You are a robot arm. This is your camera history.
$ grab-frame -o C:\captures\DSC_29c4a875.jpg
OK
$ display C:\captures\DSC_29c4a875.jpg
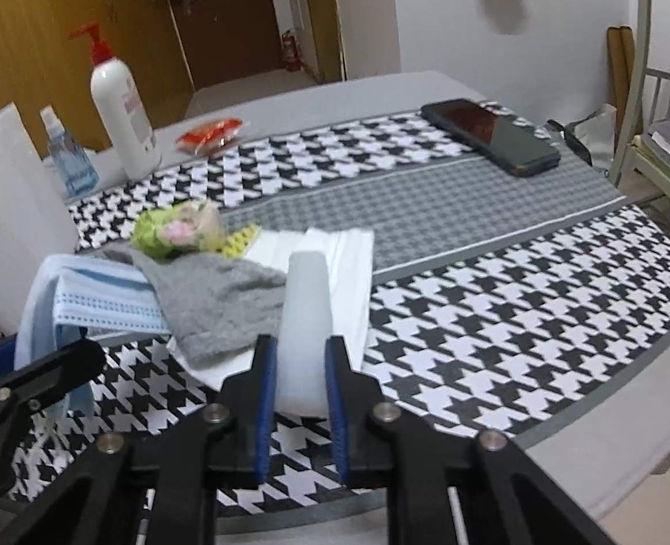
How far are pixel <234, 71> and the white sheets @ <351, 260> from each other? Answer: 152.0 inches
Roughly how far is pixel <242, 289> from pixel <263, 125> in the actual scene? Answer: 11.8 inches
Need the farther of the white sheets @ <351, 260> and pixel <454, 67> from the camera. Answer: Pixel <454, 67>
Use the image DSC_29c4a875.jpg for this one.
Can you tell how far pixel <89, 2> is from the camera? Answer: 38.5 inches
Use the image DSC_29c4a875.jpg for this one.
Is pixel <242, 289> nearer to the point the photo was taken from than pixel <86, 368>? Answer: No
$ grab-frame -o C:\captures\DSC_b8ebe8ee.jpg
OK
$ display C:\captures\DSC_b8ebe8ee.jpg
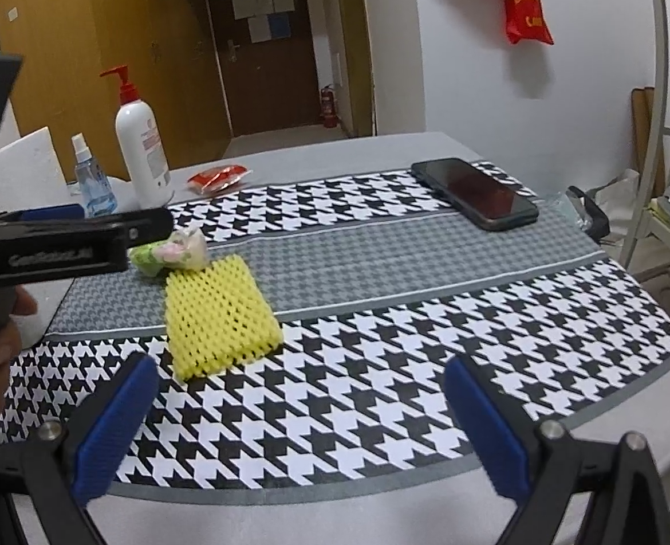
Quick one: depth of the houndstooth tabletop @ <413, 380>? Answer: 7.5 inches
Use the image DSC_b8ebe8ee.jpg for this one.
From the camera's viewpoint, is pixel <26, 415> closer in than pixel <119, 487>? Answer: No
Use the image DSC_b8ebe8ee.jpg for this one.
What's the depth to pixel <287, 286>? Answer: 10.5 inches
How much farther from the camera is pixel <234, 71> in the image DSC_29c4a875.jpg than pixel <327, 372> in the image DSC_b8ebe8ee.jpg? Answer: 119.4 inches
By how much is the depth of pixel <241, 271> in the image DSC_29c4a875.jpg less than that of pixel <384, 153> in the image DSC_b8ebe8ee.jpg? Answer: 12.3 inches
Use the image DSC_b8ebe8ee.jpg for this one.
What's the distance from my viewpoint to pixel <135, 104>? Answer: 13.7 inches
